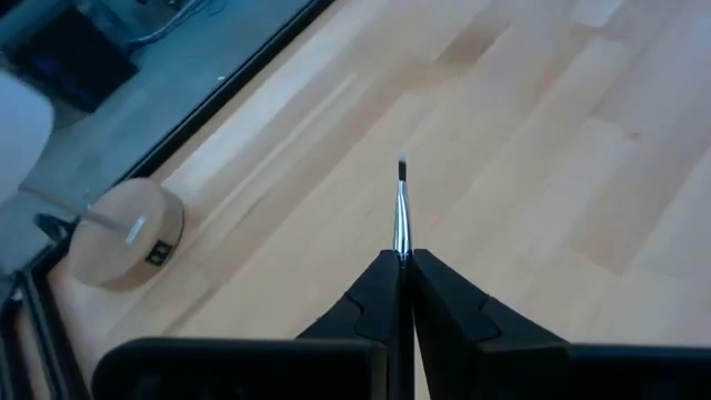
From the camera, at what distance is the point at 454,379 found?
66mm

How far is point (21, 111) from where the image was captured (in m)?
0.30

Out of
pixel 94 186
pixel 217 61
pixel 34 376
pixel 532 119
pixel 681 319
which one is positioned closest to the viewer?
pixel 681 319

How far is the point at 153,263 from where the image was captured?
417mm

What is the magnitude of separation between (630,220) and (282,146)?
37.1cm

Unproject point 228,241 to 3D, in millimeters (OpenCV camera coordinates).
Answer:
(-150, 44, 414)

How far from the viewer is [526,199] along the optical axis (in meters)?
0.33

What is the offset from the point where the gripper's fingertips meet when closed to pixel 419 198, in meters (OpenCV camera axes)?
(0.051, -0.024, 0.254)

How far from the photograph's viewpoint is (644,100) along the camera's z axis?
0.34m

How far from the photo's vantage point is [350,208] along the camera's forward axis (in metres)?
0.38

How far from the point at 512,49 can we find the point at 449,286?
0.42m

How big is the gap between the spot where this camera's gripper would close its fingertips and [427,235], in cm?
23.9

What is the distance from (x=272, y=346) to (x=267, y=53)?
589mm

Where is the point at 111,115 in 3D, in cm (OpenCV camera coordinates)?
(-167.4, -60.1, 241.6)

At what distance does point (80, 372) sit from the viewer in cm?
38.9

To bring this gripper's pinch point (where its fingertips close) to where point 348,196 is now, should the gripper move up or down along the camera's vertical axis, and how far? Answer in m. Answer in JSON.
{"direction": "up", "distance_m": 0.027}

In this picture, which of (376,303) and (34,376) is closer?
(376,303)

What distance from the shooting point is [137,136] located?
2.19m

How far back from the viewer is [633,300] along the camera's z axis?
266 millimetres

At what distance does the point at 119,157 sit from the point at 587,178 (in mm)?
2464

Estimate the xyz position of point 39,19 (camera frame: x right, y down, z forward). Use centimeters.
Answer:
(-191.7, -110.5, 214.6)

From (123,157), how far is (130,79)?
81.3 centimetres

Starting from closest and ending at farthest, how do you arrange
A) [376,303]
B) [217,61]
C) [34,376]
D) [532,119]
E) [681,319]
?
[376,303] < [681,319] < [532,119] < [34,376] < [217,61]

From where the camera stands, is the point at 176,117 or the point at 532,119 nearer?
the point at 532,119

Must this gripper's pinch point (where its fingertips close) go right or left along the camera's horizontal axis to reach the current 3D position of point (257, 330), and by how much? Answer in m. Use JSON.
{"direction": "left", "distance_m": 0.109}

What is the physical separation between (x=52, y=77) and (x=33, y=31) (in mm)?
270

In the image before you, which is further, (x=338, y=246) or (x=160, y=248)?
(x=160, y=248)
